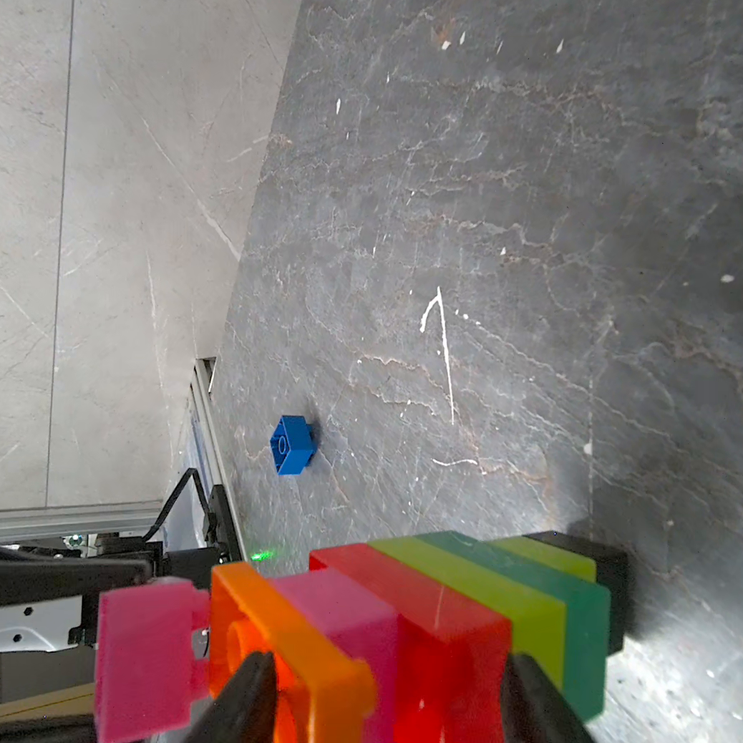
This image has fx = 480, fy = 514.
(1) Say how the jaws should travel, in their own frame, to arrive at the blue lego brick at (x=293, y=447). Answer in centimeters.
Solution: Left by 8.0 centimeters, down by 10.3 centimeters and forward by 24.4 centimeters.
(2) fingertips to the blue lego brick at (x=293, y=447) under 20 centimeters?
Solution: Nope.
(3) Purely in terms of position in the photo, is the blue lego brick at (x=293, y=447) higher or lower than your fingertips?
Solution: Higher.
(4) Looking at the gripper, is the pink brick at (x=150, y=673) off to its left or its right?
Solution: Left.
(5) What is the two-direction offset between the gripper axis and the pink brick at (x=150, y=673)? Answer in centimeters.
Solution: Left by 6.3 centimeters and down by 2.5 centimeters.
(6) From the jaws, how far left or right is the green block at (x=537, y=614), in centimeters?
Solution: Right by 3.5 centimeters.
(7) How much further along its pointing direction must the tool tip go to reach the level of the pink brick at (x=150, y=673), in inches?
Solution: 0.7 inches.
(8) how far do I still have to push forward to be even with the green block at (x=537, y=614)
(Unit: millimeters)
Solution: 25 millimeters.
